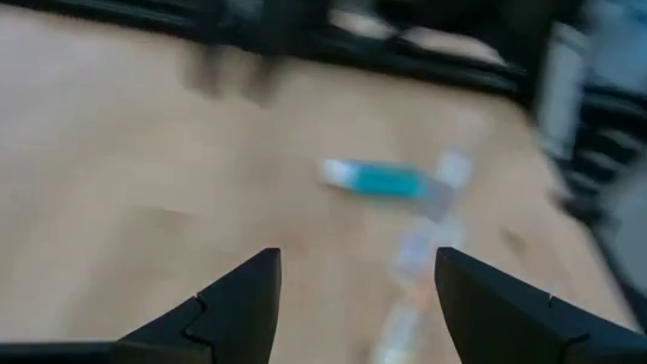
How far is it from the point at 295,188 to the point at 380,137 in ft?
0.426

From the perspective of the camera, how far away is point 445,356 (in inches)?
10.35

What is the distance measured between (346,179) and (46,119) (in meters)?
0.287

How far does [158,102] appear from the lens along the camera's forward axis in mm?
407

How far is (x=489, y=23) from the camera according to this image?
0.620m

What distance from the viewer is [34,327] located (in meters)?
0.232

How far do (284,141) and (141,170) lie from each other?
136mm

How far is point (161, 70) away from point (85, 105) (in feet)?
0.320

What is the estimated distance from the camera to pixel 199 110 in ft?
1.341

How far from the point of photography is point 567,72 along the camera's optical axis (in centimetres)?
47.1

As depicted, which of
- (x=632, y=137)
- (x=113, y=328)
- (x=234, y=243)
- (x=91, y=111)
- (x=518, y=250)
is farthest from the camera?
(x=632, y=137)

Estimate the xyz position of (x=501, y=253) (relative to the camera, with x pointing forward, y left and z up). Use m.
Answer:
(0.338, -0.156, -0.063)

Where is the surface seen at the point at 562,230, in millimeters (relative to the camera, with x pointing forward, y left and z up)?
(371, -230, -47)

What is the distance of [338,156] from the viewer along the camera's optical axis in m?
0.394

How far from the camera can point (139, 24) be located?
0.504 m

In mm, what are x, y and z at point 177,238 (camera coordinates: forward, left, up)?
(294, 111, -44)

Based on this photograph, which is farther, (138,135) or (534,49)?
(534,49)

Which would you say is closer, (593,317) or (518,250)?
(593,317)

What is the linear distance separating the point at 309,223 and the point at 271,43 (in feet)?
0.535

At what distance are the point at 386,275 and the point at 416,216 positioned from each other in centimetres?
7.5

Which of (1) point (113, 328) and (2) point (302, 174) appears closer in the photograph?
(1) point (113, 328)

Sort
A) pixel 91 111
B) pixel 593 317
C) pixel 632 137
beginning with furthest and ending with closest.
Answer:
pixel 632 137
pixel 91 111
pixel 593 317

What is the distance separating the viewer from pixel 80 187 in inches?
12.29
